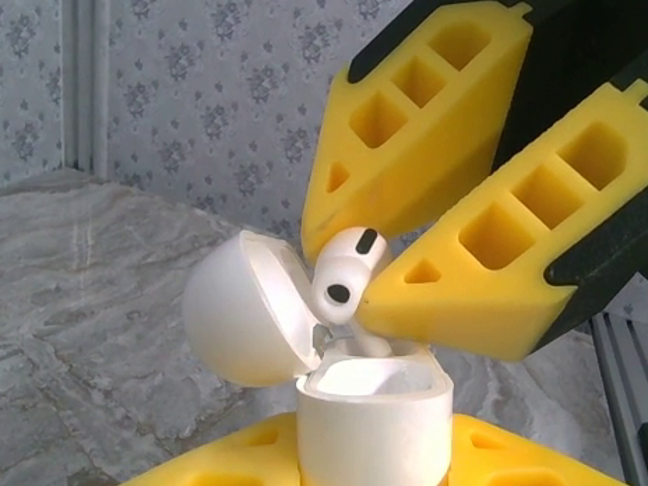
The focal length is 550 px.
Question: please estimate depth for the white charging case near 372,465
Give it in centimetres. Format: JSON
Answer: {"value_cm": 6.5}

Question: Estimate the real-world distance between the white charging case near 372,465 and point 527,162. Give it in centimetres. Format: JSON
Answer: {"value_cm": 6.1}

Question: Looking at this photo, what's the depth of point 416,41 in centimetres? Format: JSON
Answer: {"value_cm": 11.6}

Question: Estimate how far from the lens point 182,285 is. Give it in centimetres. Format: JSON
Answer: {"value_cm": 55.6}

